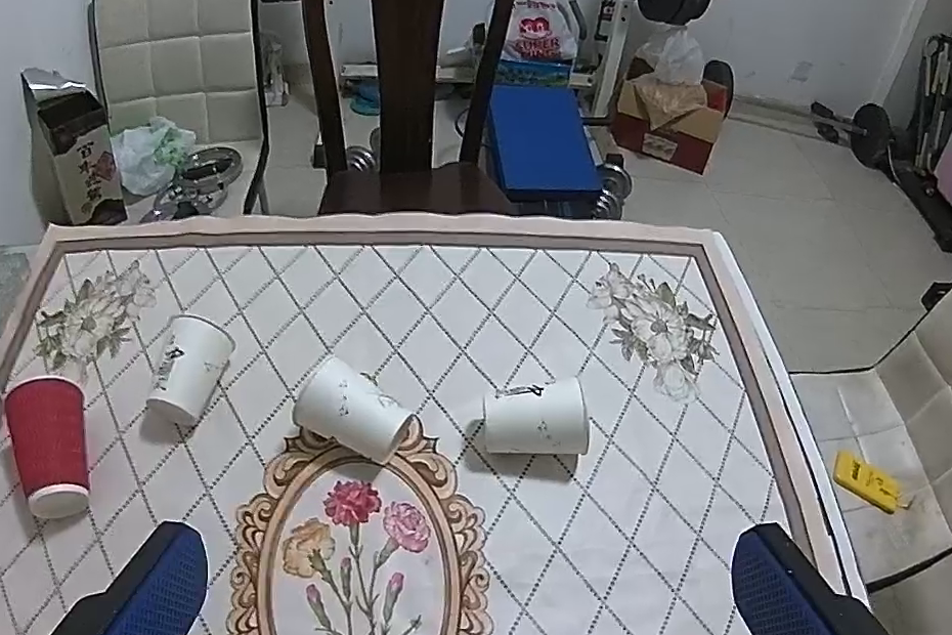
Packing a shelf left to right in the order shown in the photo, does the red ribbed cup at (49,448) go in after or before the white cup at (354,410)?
Before.
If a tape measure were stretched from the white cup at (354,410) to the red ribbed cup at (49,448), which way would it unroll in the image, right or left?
Left.
